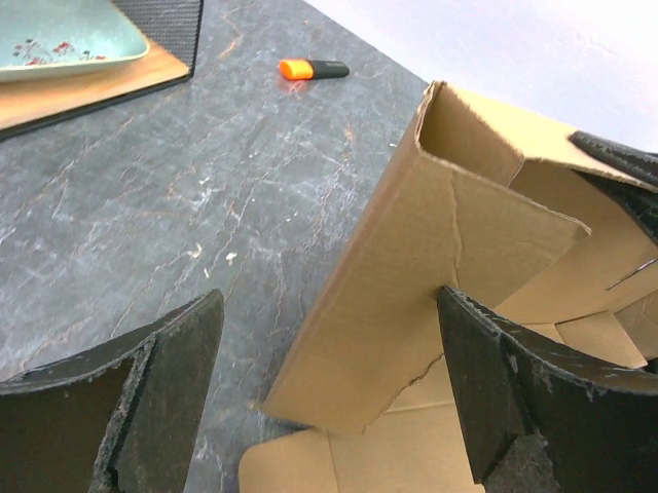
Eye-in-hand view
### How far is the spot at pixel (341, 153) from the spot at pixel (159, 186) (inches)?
Approximately 7.5 in.

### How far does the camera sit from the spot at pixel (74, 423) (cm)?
Approximately 6.4 cm.

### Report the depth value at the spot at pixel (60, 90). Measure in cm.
Approximately 30.1 cm.

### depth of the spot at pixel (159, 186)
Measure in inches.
Approximately 11.9 in.

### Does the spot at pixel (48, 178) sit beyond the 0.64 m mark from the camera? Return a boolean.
False

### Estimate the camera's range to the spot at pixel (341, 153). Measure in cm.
Approximately 42.1 cm.

